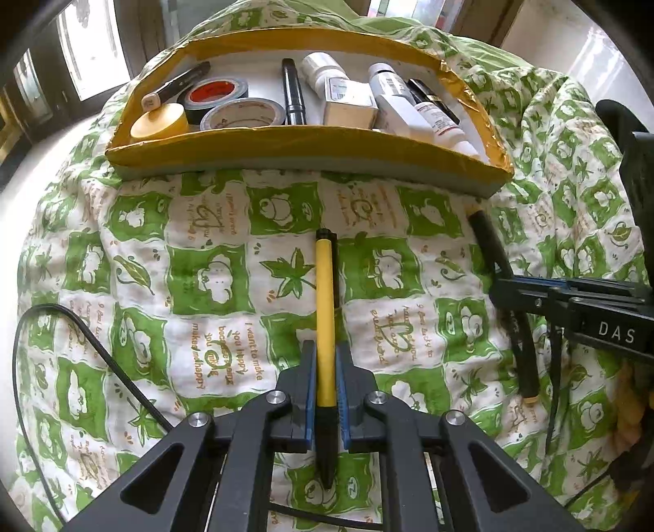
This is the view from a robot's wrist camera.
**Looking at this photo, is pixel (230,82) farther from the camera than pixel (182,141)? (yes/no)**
Yes.

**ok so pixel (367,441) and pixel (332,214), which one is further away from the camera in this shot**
Pixel (332,214).

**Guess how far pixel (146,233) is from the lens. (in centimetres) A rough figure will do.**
11 centimeters.

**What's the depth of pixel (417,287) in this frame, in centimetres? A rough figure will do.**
13 centimeters.

